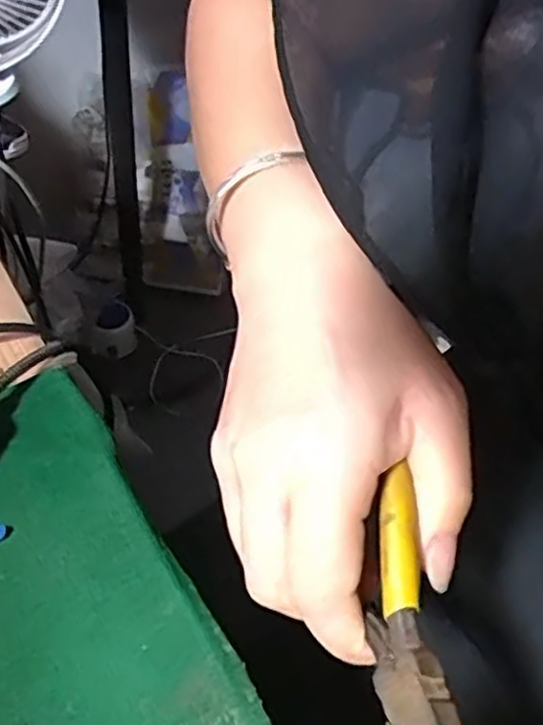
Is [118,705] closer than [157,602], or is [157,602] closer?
[118,705]

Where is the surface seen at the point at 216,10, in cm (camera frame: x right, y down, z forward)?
(-2.5, -16.2, 32.5)

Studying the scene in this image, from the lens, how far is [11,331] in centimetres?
34.0

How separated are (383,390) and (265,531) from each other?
0.173ft

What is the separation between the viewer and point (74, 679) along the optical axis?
0.242m

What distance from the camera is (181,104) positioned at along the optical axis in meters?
1.371

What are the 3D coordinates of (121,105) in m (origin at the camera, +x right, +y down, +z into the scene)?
(-0.248, -0.422, 1.151)

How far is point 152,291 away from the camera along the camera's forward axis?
145.1 centimetres

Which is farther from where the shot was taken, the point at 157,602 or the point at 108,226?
the point at 108,226

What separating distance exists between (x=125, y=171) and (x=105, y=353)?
33.9 cm

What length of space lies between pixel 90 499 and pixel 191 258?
1254mm

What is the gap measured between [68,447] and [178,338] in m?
1.164

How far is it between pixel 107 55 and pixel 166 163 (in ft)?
1.044

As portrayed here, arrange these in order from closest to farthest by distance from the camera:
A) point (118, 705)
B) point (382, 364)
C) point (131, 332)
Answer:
point (382, 364)
point (118, 705)
point (131, 332)

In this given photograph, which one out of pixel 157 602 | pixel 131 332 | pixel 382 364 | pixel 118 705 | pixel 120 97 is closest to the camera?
pixel 382 364

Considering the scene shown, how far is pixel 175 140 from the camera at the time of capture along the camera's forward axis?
1.385 metres

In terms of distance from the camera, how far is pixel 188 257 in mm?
1503

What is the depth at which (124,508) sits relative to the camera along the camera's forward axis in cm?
28.7

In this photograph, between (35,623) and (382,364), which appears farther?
(35,623)

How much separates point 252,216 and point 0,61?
14.37 inches

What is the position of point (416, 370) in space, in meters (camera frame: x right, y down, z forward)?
(0.041, 0.002, 0.210)

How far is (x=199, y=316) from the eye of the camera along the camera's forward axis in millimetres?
1492

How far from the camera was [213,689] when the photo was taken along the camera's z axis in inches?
9.54
